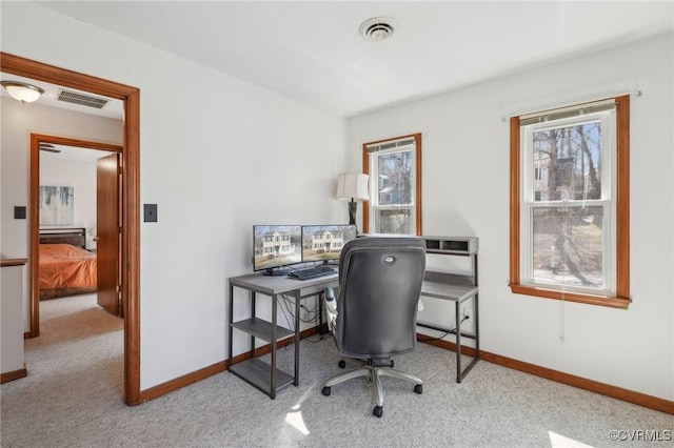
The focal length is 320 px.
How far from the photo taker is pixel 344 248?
1.85 m

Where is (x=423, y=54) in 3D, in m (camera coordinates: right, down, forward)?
(0.61, -1.19, 2.23)

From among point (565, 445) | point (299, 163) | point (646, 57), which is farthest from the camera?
point (299, 163)

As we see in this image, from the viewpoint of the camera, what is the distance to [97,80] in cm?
194

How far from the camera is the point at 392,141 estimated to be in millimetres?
3346

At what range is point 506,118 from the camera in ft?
8.57

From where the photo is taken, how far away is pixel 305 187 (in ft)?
10.8

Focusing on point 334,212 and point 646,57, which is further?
point 334,212

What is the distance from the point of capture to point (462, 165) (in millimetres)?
2861

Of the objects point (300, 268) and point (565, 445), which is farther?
point (300, 268)

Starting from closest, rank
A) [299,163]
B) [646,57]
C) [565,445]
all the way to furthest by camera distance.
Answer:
1. [565,445]
2. [646,57]
3. [299,163]

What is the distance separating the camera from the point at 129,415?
195cm

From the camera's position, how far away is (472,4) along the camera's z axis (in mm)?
1708

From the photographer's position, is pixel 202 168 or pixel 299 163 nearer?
pixel 202 168

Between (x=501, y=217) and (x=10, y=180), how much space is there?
4569mm

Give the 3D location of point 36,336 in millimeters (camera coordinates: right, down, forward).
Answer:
(-3032, 1131, 3211)

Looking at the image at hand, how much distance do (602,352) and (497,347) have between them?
0.70 m

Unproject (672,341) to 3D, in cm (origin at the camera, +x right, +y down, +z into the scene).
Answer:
(211, 74, 200)

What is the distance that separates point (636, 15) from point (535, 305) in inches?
77.0

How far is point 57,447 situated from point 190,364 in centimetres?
79

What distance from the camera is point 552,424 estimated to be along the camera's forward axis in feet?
6.21

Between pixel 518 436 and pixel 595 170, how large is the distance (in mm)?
1859

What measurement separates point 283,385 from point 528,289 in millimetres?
2004
